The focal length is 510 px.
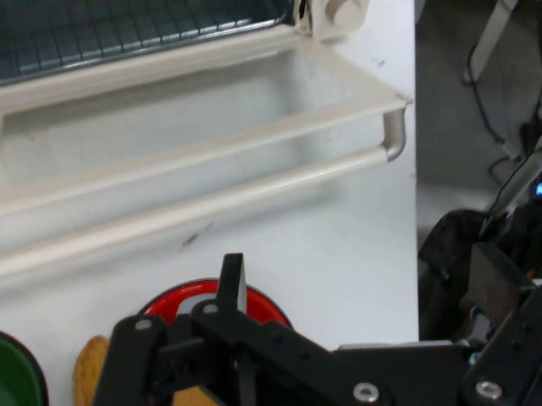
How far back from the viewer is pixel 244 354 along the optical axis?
0.12m

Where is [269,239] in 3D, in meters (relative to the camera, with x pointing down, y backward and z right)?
(0.041, -0.552, -0.002)

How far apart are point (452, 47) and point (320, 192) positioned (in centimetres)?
123.6

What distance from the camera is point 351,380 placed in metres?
0.10

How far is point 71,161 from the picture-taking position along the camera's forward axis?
554 millimetres

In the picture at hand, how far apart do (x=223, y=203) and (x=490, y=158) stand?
1.17m

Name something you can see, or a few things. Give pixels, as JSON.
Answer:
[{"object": "red plate", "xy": [179, 299]}]

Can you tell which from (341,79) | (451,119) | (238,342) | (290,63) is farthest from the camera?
(451,119)

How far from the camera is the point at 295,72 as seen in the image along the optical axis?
2.155ft

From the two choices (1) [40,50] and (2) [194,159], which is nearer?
(2) [194,159]

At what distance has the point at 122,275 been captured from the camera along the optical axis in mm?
510

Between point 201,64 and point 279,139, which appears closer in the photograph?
point 279,139

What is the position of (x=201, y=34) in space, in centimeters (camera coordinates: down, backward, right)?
(-20.4, -62.4, -8.4)

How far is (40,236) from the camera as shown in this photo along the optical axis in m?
0.51

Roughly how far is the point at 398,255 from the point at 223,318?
1.541ft

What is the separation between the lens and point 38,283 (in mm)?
495

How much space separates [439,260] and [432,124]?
0.43 meters

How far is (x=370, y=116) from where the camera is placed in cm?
45.9
